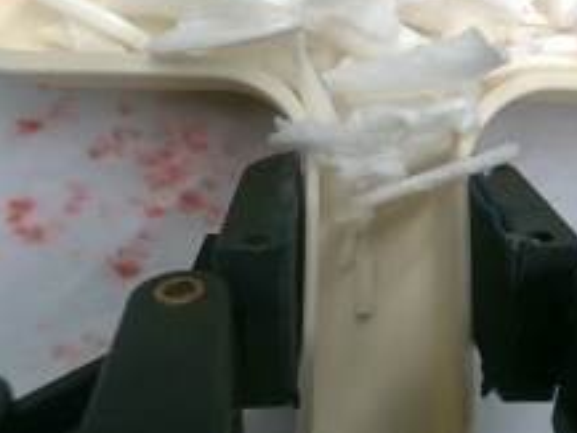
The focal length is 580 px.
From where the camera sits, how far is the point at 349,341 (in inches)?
3.52

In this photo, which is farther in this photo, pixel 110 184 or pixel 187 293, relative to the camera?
pixel 110 184

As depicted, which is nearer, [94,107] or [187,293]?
[187,293]

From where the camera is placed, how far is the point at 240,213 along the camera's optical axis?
75 mm

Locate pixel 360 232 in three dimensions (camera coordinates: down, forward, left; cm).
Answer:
(0.2, 8.8, -1.1)

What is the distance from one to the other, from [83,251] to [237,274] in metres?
0.05

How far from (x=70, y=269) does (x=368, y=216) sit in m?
0.06

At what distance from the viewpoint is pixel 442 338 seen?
8.8 cm

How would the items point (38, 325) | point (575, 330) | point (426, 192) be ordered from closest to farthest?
1. point (575, 330)
2. point (426, 192)
3. point (38, 325)

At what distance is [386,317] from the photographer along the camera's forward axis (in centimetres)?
8.9

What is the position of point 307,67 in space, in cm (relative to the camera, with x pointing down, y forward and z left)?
(-2.2, 8.6, -0.3)

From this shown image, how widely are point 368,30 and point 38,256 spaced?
70 millimetres

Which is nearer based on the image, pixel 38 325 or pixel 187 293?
pixel 187 293

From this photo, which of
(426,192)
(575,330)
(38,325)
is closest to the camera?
(575,330)

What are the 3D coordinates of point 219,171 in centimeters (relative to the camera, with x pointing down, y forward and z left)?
(-0.8, 10.9, 1.2)

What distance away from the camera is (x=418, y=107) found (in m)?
0.09

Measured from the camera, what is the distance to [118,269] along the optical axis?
109mm

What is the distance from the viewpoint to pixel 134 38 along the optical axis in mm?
95

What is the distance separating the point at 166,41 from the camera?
0.08 metres

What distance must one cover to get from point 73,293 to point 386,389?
0.06 m

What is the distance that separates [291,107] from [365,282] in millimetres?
29

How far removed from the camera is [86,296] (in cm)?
10.9

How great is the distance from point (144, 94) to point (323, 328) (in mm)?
55
